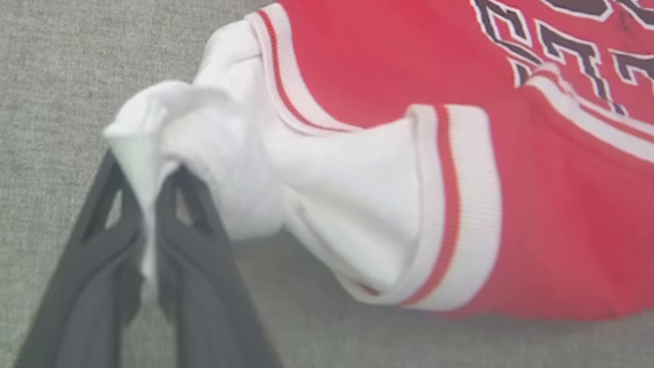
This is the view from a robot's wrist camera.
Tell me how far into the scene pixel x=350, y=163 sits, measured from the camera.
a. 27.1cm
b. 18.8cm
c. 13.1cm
c

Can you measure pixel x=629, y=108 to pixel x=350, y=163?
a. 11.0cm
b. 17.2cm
b

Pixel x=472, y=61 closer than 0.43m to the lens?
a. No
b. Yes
b

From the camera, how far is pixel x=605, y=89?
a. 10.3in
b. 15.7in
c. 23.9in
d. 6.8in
a

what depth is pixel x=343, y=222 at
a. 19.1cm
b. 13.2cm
b

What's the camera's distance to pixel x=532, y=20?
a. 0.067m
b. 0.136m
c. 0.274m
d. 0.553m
c

